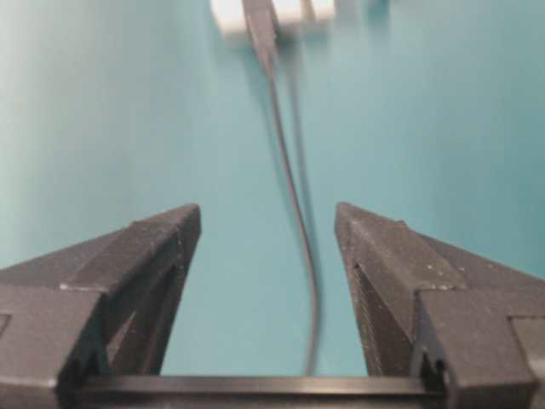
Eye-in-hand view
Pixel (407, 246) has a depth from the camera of 10.4 cm.
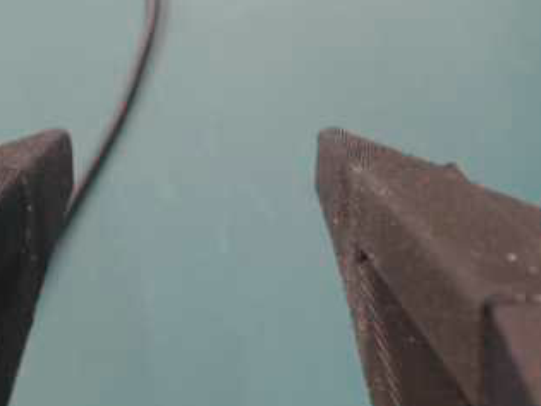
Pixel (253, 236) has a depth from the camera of 33.0 cm.
